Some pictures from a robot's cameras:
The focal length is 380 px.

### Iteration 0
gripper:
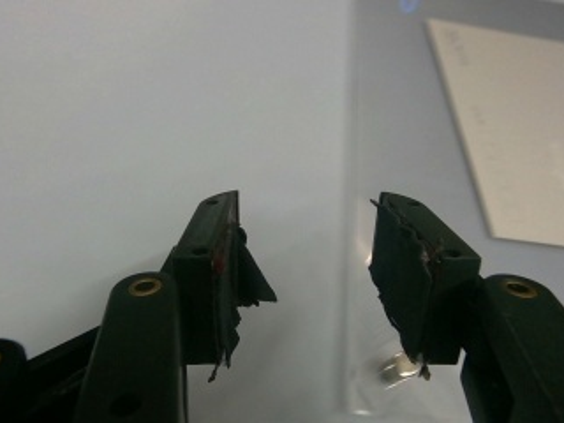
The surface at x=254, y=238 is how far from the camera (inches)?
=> 6.1

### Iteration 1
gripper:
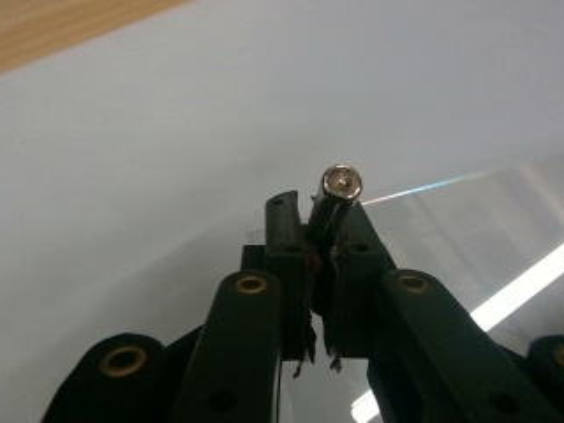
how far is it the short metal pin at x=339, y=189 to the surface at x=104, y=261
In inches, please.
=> 4.2
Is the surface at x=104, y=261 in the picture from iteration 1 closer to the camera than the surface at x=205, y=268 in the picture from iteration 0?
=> no
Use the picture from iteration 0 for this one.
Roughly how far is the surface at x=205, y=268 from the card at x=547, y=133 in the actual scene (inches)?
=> 9.3
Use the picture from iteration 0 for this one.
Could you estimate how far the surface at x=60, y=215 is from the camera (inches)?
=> 5.7
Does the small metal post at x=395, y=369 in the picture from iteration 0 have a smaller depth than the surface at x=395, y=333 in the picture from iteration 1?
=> no
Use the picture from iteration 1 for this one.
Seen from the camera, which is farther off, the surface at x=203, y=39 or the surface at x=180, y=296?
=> surface at x=203, y=39
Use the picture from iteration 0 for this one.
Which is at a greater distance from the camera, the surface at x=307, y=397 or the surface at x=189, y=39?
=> surface at x=189, y=39
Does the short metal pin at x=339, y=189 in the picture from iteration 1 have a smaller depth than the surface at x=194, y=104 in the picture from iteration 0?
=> yes
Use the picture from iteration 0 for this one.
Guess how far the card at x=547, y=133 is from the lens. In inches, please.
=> 8.9
